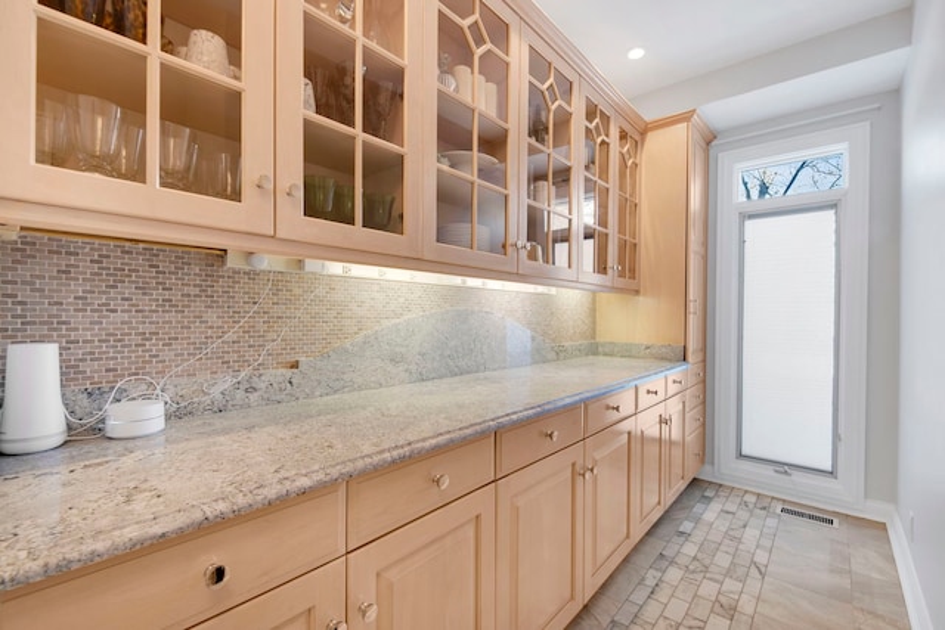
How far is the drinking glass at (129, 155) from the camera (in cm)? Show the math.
Edges: (131, 123), (128, 180)
Real size ~ 11.4 cm
Size in pixels = sqrt((131 - 128)**2 + (180 - 123)**2) = 57 px
Focal length ~ 410 px
Depth = focal length * real size / size in pixels = 410 * 11.4 / 57 = 82.0 cm
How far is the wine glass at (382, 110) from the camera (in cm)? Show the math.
Edges: (385, 82), (377, 137)
Real size ~ 16.6 cm
Size in pixels = sqrt((385 - 377)**2 + (137 - 82)**2) = 56 px
Depth = focal length * real size / size in pixels = 410 * 16.6 / 56 = 121.5 cm
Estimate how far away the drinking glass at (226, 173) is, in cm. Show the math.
Edges: (224, 152), (224, 199)
Real size ~ 10.7 cm
Size in pixels = 199 - 152 = 47 px
Depth = focal length * real size / size in pixels = 410 * 10.7 / 47 = 93.3 cm
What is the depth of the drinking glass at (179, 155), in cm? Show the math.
Edges: (179, 124), (176, 189)
Real size ~ 13.7 cm
Size in pixels = sqrt((179 - 176)**2 + (189 - 124)**2) = 65 px
Depth = focal length * real size / size in pixels = 410 * 13.7 / 65 = 86.4 cm
